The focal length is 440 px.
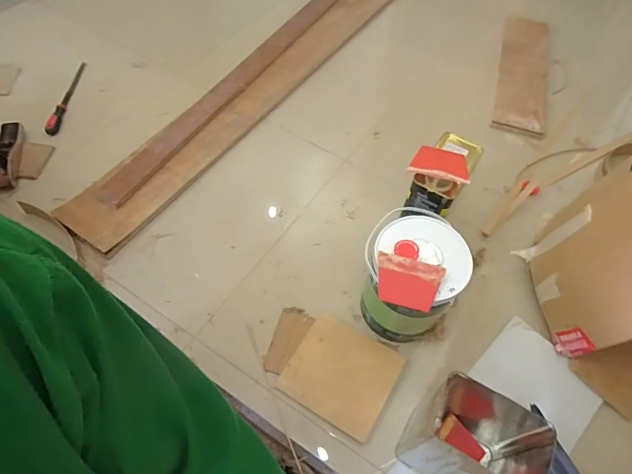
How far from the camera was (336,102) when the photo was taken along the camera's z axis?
4.393 feet

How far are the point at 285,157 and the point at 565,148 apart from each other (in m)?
0.80

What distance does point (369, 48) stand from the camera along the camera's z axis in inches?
57.75

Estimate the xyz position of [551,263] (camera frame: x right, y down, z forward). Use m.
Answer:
(0.498, 0.056, 0.928)

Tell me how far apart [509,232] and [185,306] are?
78.5 centimetres

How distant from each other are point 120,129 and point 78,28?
495 millimetres

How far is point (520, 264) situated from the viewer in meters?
1.03

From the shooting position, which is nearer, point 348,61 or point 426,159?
point 426,159

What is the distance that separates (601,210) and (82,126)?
1.24 m

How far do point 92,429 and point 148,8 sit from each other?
63.23 inches

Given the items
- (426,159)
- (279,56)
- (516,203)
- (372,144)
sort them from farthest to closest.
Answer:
(279,56) > (372,144) > (516,203) > (426,159)

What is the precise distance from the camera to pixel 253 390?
0.85m

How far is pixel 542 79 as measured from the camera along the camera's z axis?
142.7cm

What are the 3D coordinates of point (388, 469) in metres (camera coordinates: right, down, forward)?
(0.131, 0.419, 0.788)

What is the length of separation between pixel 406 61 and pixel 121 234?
1.03 meters

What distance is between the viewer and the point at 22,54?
132.9cm

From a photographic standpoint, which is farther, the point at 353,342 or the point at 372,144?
the point at 372,144

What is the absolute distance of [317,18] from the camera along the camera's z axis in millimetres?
1501

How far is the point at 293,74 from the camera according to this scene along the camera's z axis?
1379mm

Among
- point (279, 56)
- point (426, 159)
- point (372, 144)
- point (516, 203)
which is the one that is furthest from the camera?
point (279, 56)

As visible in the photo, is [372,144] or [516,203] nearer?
[516,203]

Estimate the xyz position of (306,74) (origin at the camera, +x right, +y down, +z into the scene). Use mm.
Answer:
(-30, -516, 1388)

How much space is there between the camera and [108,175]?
1074 millimetres
